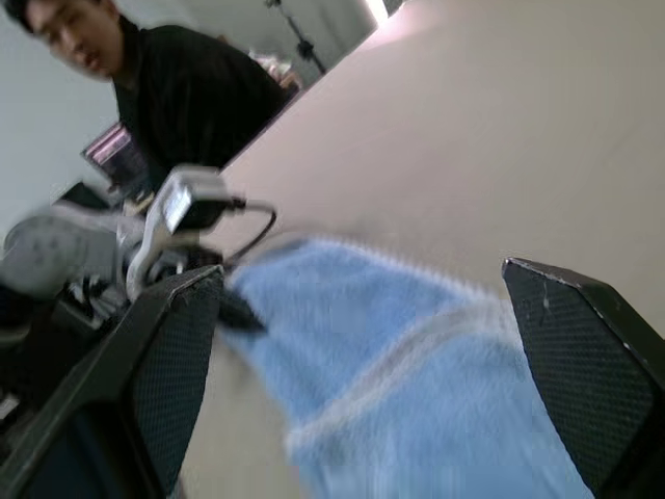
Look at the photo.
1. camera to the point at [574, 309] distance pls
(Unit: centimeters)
7.3
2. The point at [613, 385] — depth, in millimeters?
64
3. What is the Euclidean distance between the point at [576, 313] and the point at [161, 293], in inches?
2.9
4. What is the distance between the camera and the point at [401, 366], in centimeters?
19.9
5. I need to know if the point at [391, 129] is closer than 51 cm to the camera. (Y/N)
Y.
